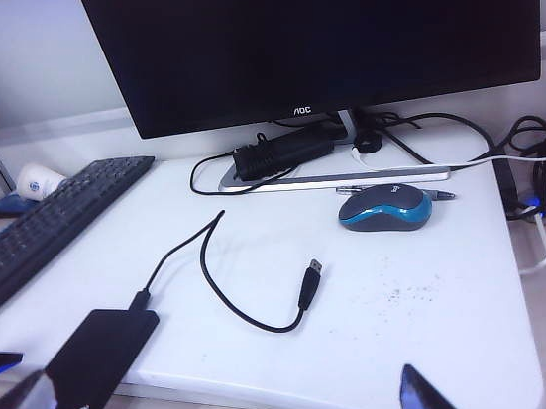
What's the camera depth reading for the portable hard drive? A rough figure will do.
40 cm
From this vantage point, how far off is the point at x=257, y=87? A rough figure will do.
60 cm
